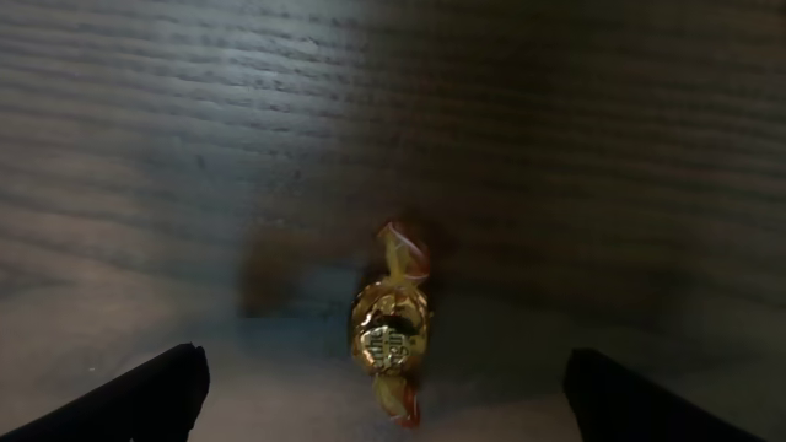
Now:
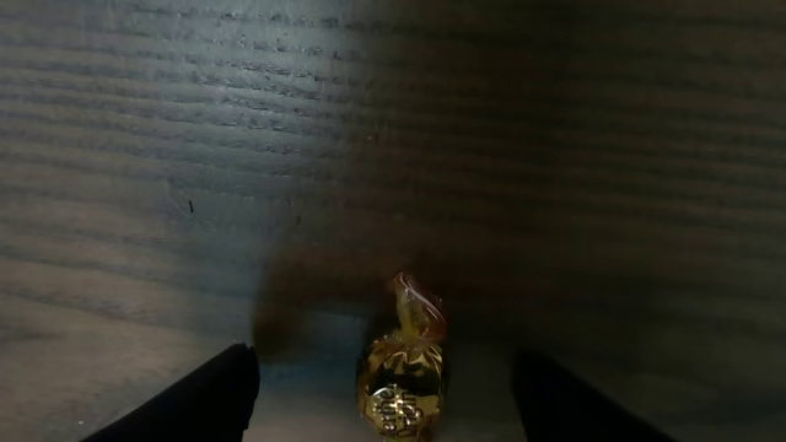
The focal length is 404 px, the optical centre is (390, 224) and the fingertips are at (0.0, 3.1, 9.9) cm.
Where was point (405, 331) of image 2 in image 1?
[393, 276]
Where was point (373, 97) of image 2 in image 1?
[368, 60]
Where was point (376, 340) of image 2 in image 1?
[367, 286]
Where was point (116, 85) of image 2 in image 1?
[134, 45]
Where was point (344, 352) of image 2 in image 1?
[335, 302]
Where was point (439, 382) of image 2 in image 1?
[423, 324]
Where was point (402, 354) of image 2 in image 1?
[390, 296]
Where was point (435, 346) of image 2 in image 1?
[420, 292]
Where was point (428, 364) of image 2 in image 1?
[413, 306]
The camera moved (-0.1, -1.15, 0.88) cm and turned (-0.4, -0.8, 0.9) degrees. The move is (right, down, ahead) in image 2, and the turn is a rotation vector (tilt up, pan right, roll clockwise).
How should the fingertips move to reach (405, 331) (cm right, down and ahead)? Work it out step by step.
Same point in image 1: (393, 276)
Lens distortion: small
Corrected for the turn = (393, 276) rotated by (0.4, 0.8, -0.9) degrees = (399, 273)
Disparity in y = 273 - 331 = -58 px
Pixels from centre = 273 - 224 = 49 px
Depth = (focal length · move down - pixels from centre · move ahead) / disparity = (404 · (-1.15) - 49 · 0.88) / (-58) = (-464.6 - 43.12) / (-58) = -507.72 / (-58) = 8.8 cm
Right of the camera = (x - centre x) · depth / focal length = (405 - 390) · 8.8 / 404 = 0.3 cm
Down from the camera = (y - centre y) · depth / focal length = (331 - 224) · 8.8 / 404 = 2.3 cm
Offset = (right, down, depth) - fingertips = (0.3, 2.3, 8.8) - (0.0, 3.1, 9.9) = (0.3, -0.8, -1.1) cm
Between the fingers? maybe
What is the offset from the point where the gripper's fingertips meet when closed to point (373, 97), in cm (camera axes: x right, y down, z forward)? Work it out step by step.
Same point in image 1: (368, 60)
Lens distortion: small
Corrected for the turn = (368, 60) rotated by (0.4, 0.8, -0.9) degrees = (371, 57)
Disparity in y = 57 - 97 = -40 px
Pixels from centre = 57 - 224 = -167 px
Depth = (focal length · move down - pixels from centre · move ahead) / disparity = (404 · (-1.15) - (-167) · 0.88) / (-40) = (-464.6 - (-146.96)) / (-40) = -317.64 / (-40) = 7.9 cm
Right of the camera = (x - centre x) · depth / focal length = (373 - 390) · 7.9 / 404 = -0.3 cm
Down from the camera = (y - centre y) · depth / focal length = (97 - 224) · 7.9 / 404 = -2.5 cm
Offset = (right, down, depth) - fingertips = (-0.3, -2.5, 7.9) - (0.0, 3.1, 9.9) = (-0.3, -5.6, -2.0) cm
Between the fingers? no
